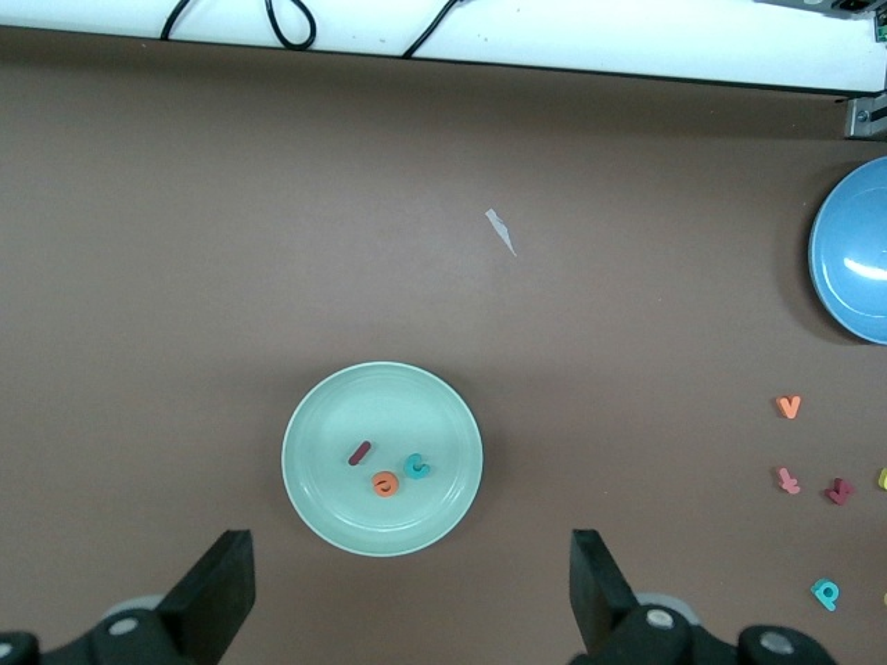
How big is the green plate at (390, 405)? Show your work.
Actual size: about 19.8 cm
Opposite edges: (282, 459), (481, 459)
Size in the image = 481 - 282 = 199 px
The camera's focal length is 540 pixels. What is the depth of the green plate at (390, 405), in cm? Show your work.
Depth = focal length * actual size / size in the image = 540 * 19.8 / 199 = 53.7 cm
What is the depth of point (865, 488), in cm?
59.1
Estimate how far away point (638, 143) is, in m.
0.552
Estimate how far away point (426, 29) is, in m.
0.512
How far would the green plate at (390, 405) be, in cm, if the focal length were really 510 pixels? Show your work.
Depth = focal length * actual size / size in the image = 510 * 19.8 / 199 = 50.7 cm
